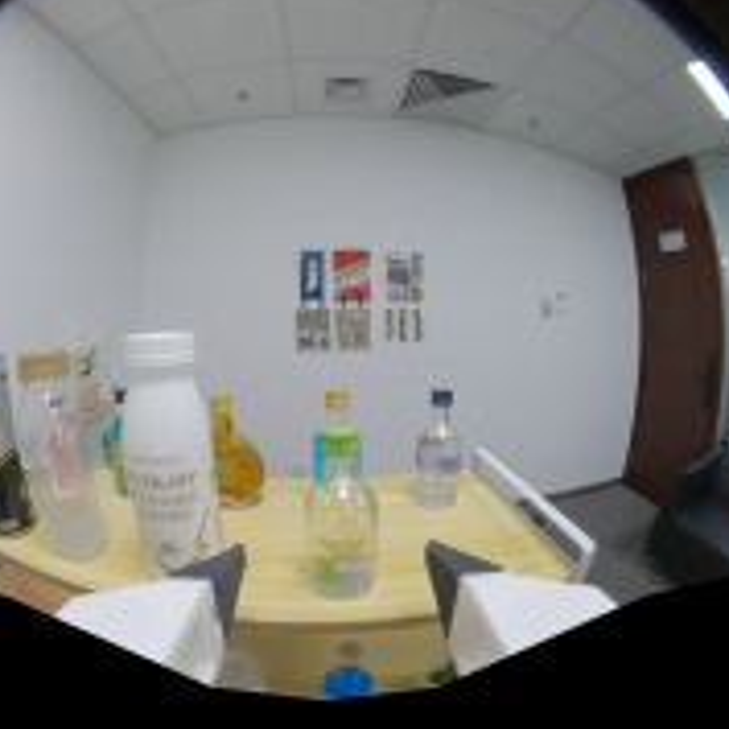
From the lens, the spot at pixel (335,100) is about 166 centimetres away.
From the lens, the spot at pixel (55,339) is about 103 centimetres away.
Judging by eye, the spot at pixel (475,438) is 212 centimetres from the camera.
The scene depth at the spot at pixel (220,158) is 178 centimetres.
